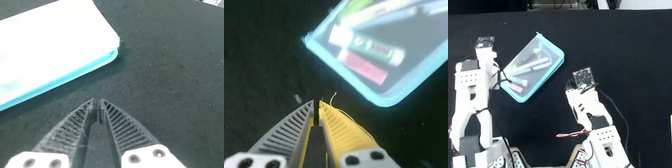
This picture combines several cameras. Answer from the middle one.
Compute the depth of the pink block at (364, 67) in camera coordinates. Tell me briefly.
7.3 inches, roughly.
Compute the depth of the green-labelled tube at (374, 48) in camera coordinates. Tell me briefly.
7.1 inches, roughly.
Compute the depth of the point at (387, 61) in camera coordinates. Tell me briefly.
7.2 inches, roughly.
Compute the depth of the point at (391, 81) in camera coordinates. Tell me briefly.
7.4 inches, roughly.
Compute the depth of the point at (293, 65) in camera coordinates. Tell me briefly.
7.4 inches, roughly.
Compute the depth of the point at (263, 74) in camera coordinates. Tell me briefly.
7.5 inches, roughly.
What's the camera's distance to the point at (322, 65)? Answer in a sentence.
It's about 7.3 inches away.
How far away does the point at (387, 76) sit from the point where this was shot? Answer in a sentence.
The camera is 7.4 inches from the point at (387, 76).
